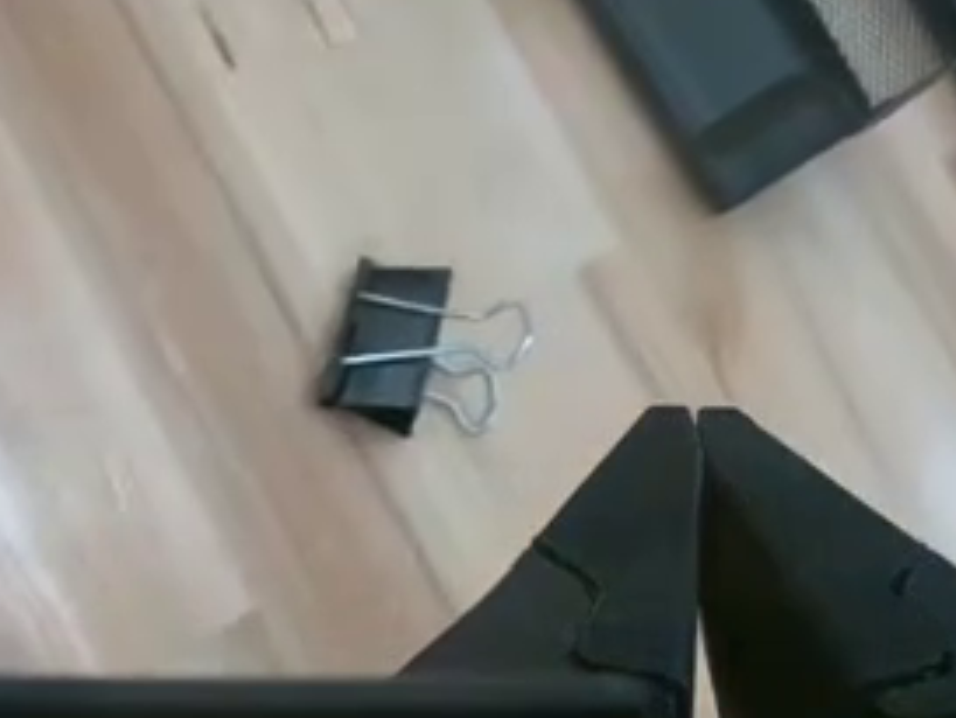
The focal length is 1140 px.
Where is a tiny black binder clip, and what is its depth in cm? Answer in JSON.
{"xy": [390, 351], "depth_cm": 22.6}
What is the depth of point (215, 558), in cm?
19.8
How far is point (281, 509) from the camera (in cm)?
20.9
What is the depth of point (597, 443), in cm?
26.4
